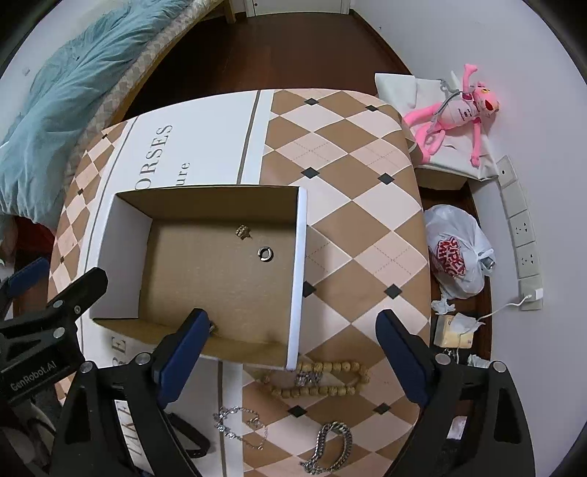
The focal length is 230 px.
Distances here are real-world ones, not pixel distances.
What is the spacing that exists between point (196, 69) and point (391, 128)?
136.5cm

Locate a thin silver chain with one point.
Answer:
(239,422)

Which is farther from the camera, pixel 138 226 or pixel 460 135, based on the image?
pixel 460 135

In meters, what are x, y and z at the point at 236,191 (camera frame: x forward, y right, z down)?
(0.159, -0.041, -0.043)

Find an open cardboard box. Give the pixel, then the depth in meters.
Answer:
[110, 257], 0.161 meters

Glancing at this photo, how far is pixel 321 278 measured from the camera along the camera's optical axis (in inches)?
8.02

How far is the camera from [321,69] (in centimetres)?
89.0

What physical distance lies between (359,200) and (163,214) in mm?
203

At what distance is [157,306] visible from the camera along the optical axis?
20.2 cm

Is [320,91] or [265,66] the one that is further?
[265,66]

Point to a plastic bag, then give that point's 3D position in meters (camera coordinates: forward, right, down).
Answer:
(457, 253), at (0.449, 0.408, 0.010)

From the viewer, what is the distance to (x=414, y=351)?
0.233 feet

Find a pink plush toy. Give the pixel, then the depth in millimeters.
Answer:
[455,110], 448 millimeters

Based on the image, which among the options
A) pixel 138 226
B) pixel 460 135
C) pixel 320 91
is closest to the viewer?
pixel 138 226

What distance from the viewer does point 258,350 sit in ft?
0.53

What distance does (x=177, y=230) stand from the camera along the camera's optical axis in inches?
8.65

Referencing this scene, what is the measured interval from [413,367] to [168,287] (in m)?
0.22

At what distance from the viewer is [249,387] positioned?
0.18 metres

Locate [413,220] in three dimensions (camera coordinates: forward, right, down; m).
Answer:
(0.212, 0.128, -0.031)

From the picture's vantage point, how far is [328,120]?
24.8 centimetres

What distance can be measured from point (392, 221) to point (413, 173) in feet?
0.25

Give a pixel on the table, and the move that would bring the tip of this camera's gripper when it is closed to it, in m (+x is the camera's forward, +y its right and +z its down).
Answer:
(349,206), offset (0.090, 0.056, -0.080)

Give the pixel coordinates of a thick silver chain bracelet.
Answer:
(330, 446)
